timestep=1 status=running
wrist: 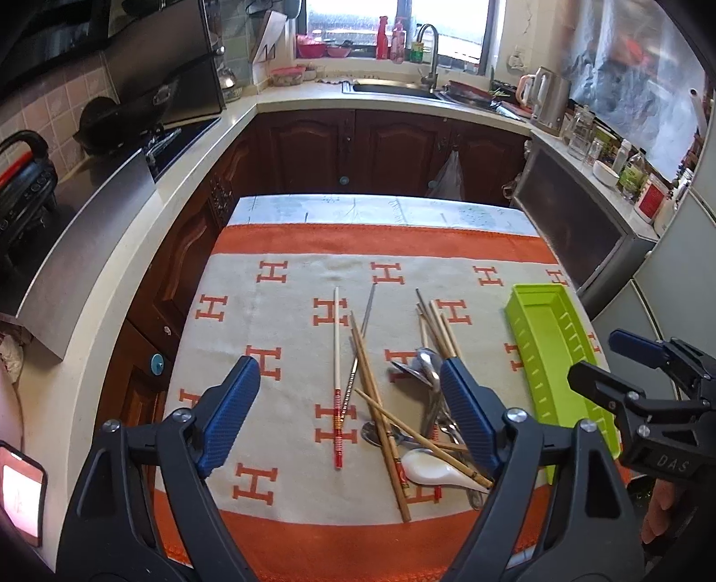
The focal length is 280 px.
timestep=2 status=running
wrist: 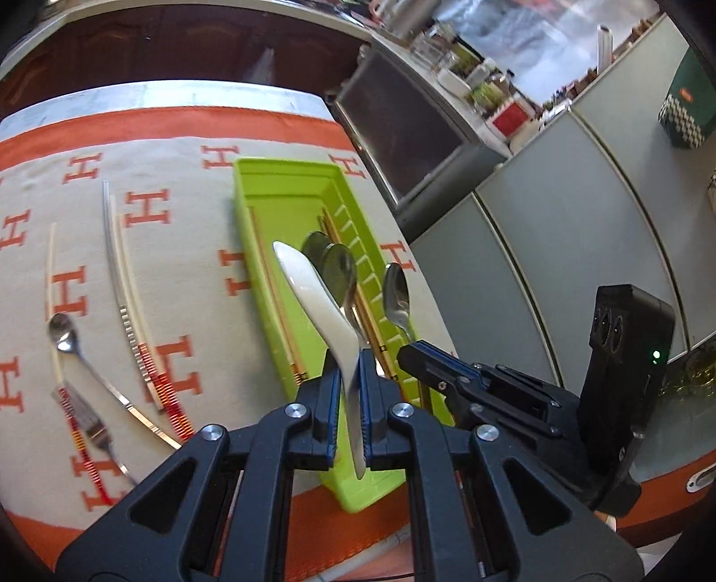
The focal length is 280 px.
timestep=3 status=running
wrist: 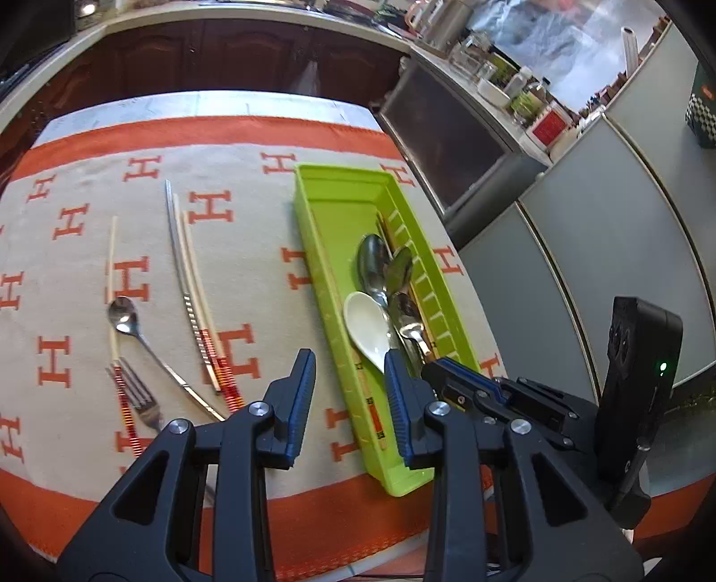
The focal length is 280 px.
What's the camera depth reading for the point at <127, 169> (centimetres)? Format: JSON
{"estimate_cm": 22.6}
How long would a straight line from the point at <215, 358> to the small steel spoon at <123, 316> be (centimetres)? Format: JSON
{"estimate_cm": 9.0}
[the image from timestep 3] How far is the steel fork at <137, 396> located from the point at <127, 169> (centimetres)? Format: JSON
{"estimate_cm": 25.7}
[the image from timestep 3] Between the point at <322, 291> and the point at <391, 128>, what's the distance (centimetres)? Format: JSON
{"estimate_cm": 92.6}
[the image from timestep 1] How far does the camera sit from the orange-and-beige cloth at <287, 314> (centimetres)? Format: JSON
{"estimate_cm": 36.3}
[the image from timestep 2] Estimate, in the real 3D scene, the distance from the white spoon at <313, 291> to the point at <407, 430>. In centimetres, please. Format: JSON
{"estimate_cm": 5.9}
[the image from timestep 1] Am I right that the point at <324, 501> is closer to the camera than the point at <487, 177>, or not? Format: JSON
{"estimate": true}
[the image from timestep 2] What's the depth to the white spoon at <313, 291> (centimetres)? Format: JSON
{"estimate_cm": 10.2}
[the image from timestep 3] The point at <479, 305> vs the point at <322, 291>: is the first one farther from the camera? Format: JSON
{"estimate": true}
